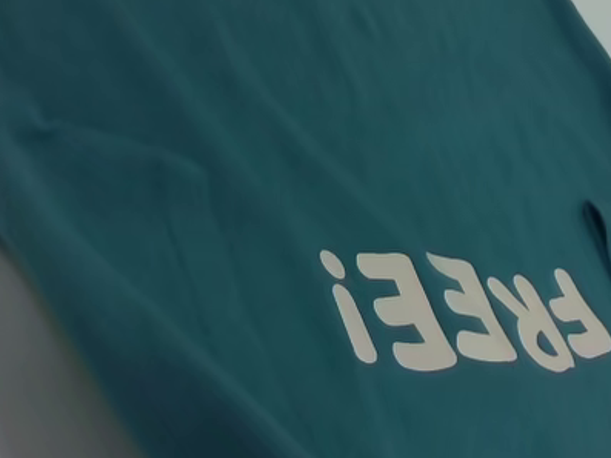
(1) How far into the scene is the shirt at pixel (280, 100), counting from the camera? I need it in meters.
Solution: About 0.403 meters from the camera.
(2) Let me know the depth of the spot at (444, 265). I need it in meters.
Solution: Depth: 0.404 meters.
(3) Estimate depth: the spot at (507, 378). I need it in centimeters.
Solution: That's 38.2 centimeters.
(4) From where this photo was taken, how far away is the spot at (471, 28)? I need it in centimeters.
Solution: About 56.8 centimeters.
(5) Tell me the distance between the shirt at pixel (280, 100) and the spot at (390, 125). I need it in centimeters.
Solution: roughly 6.7 centimeters
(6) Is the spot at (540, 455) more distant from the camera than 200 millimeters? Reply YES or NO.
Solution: YES.
